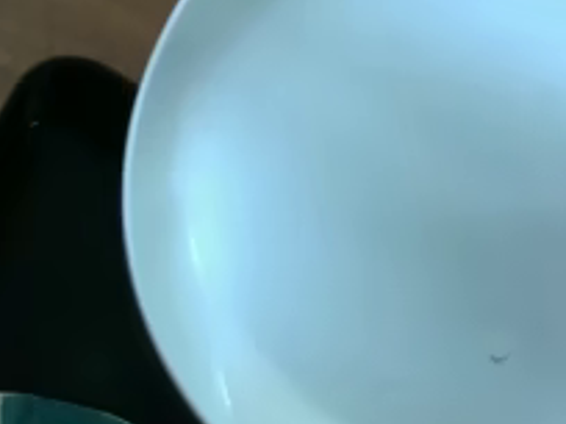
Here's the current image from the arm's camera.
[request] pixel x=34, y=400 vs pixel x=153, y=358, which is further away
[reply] Pixel x=153, y=358
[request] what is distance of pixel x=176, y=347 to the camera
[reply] 7.7 inches
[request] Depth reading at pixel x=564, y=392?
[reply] 8.5 inches
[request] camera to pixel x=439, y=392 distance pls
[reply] 8.4 inches
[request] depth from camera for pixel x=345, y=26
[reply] 7.7 inches
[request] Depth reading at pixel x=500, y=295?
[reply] 8.4 inches
